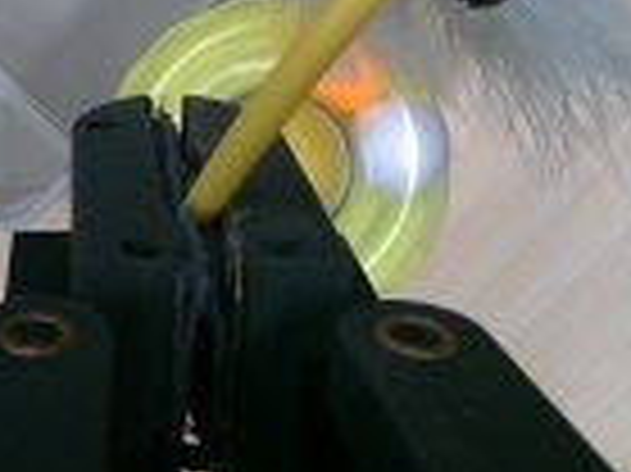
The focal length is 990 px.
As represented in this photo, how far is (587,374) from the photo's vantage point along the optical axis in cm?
52.7

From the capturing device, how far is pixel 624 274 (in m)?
0.520

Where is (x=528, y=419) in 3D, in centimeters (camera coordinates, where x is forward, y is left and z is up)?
(7.0, -1.3, -1.2)

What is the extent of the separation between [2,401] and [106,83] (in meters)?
0.466

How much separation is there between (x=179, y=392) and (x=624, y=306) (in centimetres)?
46.0

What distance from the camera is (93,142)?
4.81 inches

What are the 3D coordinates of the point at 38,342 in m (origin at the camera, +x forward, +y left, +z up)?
(0.075, 0.022, -0.008)

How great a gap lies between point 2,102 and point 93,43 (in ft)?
0.192

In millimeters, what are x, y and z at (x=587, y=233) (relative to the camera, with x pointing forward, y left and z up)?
(518, -126, 3)

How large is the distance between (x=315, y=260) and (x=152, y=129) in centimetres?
5.5

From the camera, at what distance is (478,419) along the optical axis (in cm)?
6.9

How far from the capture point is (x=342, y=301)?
0.088 meters

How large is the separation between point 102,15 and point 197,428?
0.447 meters

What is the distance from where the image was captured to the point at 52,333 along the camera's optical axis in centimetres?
7.5

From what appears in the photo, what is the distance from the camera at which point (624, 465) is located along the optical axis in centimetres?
53.2

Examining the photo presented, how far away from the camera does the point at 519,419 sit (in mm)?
70

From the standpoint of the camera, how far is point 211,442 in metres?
0.093
